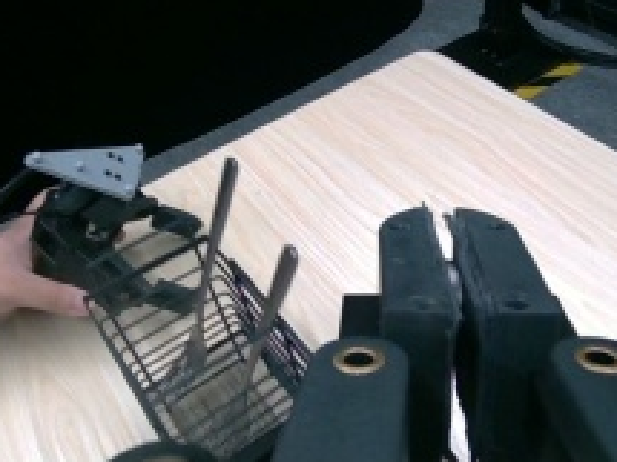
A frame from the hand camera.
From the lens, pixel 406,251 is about 93 mm away.
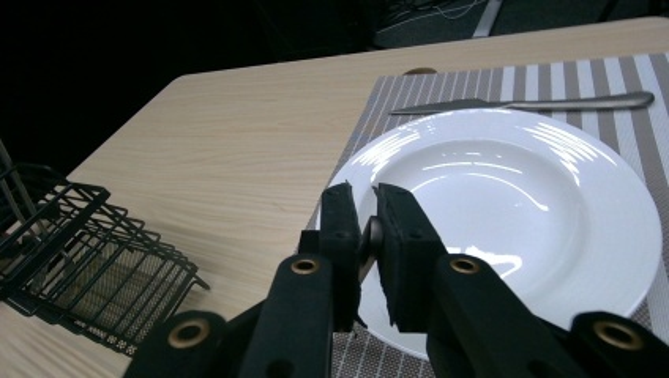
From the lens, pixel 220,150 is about 466 mm away.
